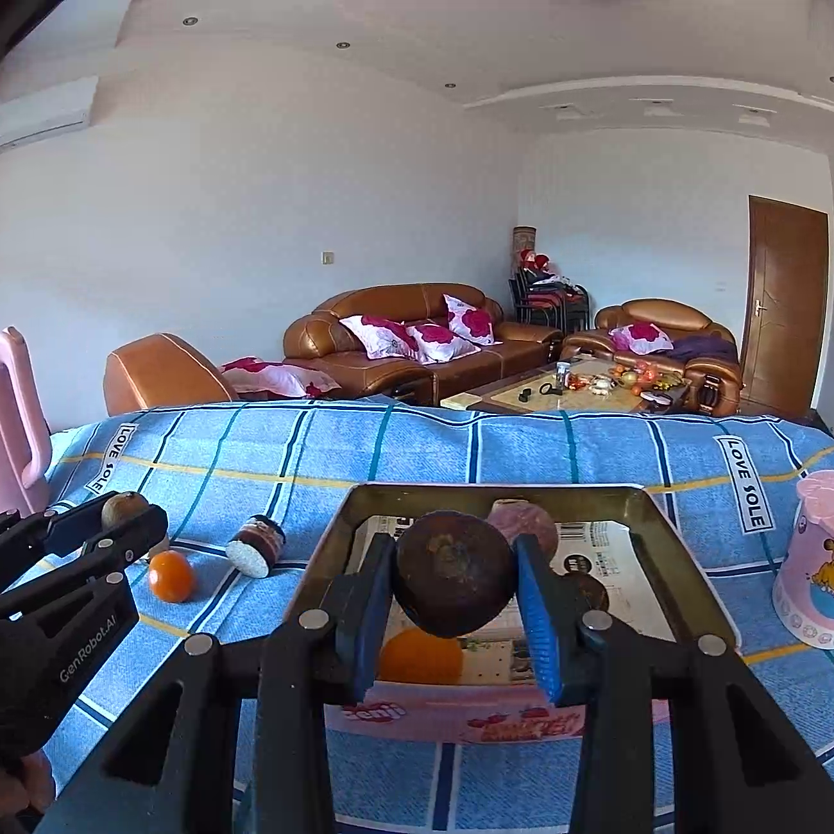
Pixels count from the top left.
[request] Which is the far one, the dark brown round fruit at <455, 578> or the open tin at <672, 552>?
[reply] The open tin.
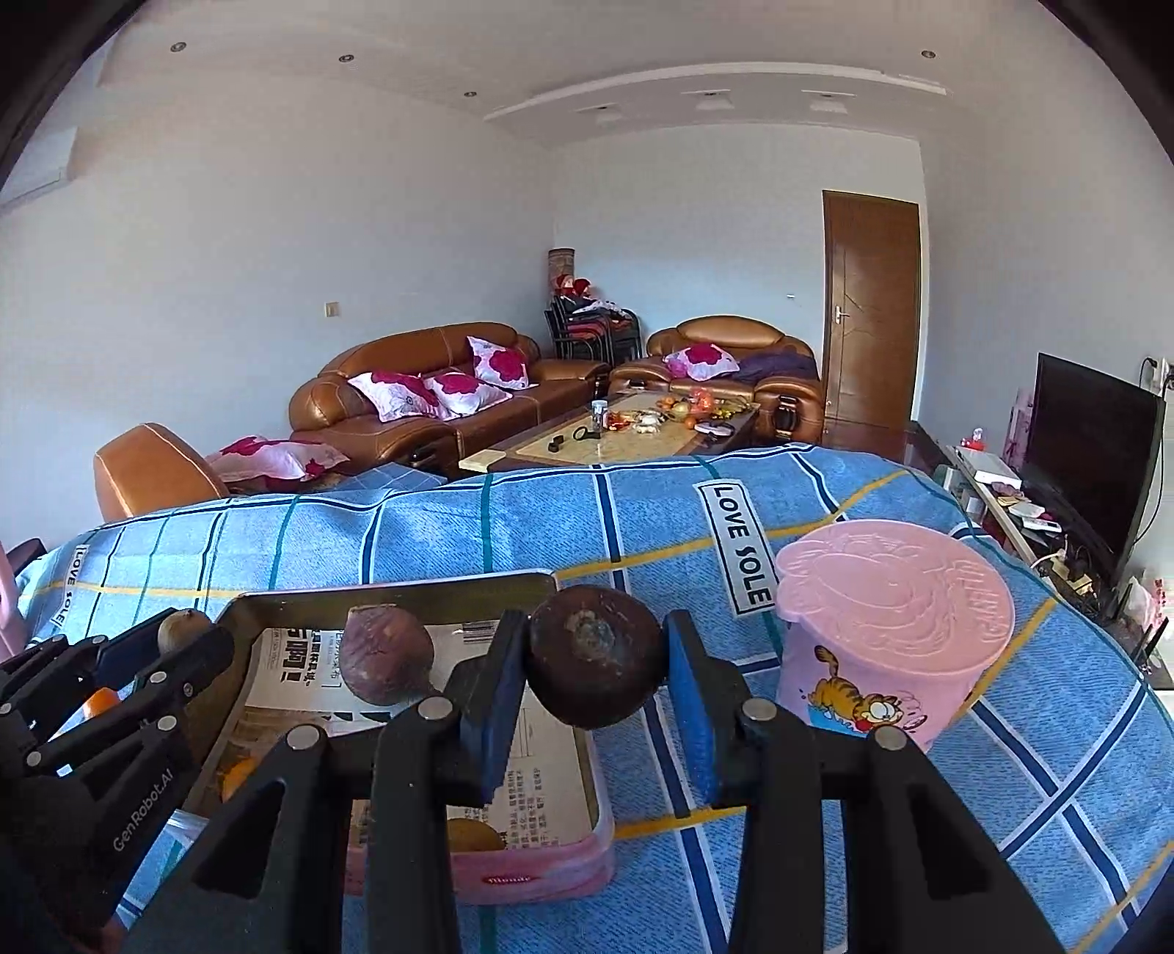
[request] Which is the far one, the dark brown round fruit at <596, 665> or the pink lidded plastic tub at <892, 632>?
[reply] The pink lidded plastic tub.
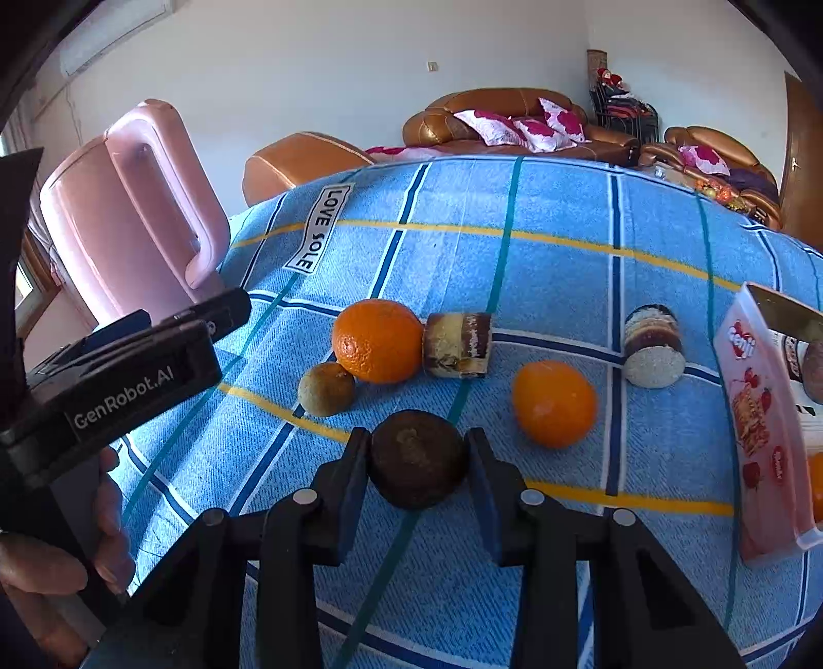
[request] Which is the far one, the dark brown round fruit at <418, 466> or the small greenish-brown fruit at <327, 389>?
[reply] The small greenish-brown fruit.
